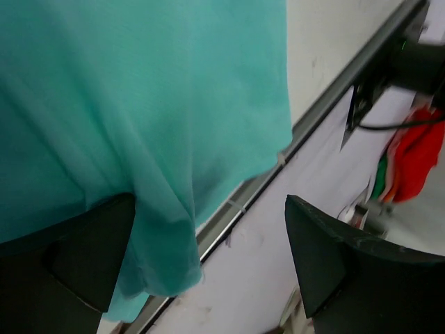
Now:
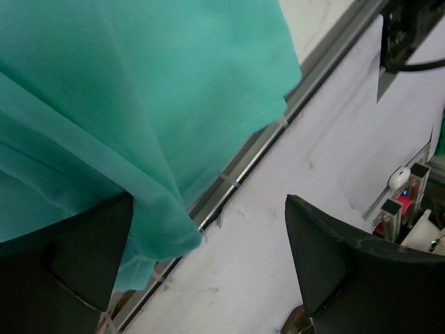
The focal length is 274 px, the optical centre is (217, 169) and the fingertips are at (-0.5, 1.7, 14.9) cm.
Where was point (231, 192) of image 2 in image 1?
[239, 216]
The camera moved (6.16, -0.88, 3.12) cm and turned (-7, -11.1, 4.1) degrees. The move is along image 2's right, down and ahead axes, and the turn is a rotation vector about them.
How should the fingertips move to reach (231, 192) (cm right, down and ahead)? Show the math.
Match in image 1: (239, 216)
Lens distortion: small
Corrected for the turn = (239, 216) rotated by (7, 11.1, -4.1) degrees = (296, 179)
Parallax in x = 296 - 231 = 65 px
Pixels from centre = 296 - 217 = 79 px
Depth = (focal length * move right - pixels from centre * move ahead) / parallax = (274 * 6.16 - 79 * 3.12) / 65 = (1687.84 - 246.48) / 65 = 1441.36 / 65 = 22.2 cm
Right of the camera = (x - centre x) * depth / focal length = (231 - 217) * 22.2 / 274 = 1.1 cm
Down from the camera = (y - centre y) * depth / focal length = (192 - 169) * 22.2 / 274 = 1.9 cm
From the fingertips = (right, down, depth) - fingertips = (1.1, 1.9, 22.2) - (-0.5, 1.7, 14.9) = (1.6, 0.2, 7.3) cm
Would the fingertips close on that exact spot? no
